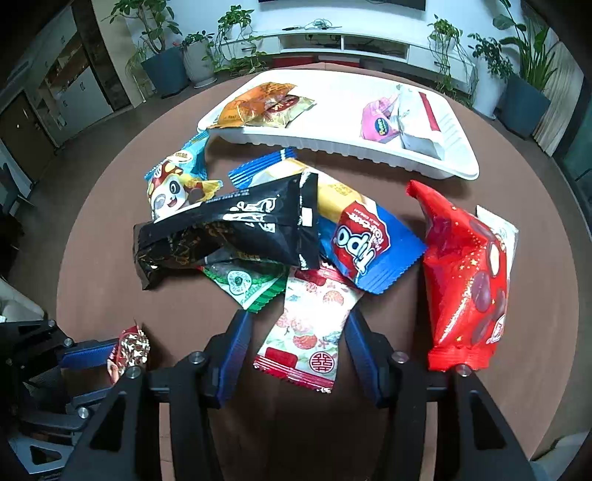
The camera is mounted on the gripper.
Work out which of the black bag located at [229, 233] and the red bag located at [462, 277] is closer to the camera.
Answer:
red bag
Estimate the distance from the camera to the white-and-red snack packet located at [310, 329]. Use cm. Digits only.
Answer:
11.2
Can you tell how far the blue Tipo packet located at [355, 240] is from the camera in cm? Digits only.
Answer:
11.0
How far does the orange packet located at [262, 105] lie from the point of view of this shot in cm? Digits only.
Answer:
17.9
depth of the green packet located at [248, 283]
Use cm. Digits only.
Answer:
12.6
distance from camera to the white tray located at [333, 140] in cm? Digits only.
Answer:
15.5
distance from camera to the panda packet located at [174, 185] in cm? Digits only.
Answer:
13.9
